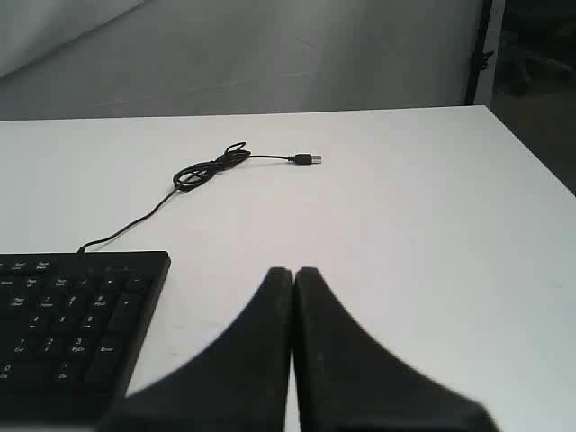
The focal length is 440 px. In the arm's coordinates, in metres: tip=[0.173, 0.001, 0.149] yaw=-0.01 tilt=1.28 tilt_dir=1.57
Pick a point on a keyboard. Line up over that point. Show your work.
Keyboard: pixel (73, 324)
Going straight down, the gripper lands: below the image
Error right in the image ~ -0.144 m
Error up in the image ~ 0.110 m
Image right, in the arm's axes = (cos(yaw), sin(yaw)) = (cos(-0.01), sin(-0.01)) = (1.000, -0.010)
Image up, in the arm's axes = (-sin(yaw), cos(yaw)) = (0.010, 1.000)
Move = error right * image right + error up * image up = -0.144 * (1.000, -0.010) + 0.110 * (0.010, 1.000) = (-0.143, 0.111) m
Goal = tip + move = (0.173, 0.001) + (-0.143, 0.111) = (0.030, 0.112) m
Distance to move = sqrt((-0.143)**2 + 0.111**2) = 0.181 m
Lined up already (within 0.02 m)? 0.181 >= 0.02, so no
